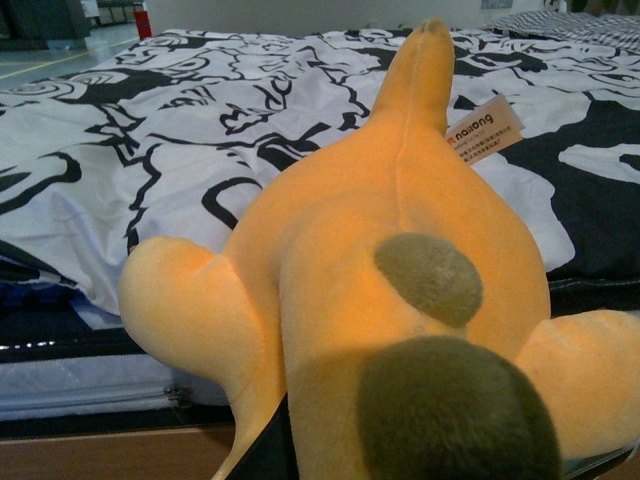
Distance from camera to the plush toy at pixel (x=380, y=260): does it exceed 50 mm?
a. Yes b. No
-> a.
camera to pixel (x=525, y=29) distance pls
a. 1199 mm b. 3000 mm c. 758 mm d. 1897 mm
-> a.
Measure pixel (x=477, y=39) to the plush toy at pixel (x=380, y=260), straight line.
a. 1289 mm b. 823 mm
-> a.
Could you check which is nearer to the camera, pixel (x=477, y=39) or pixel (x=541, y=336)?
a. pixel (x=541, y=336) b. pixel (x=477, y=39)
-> a.
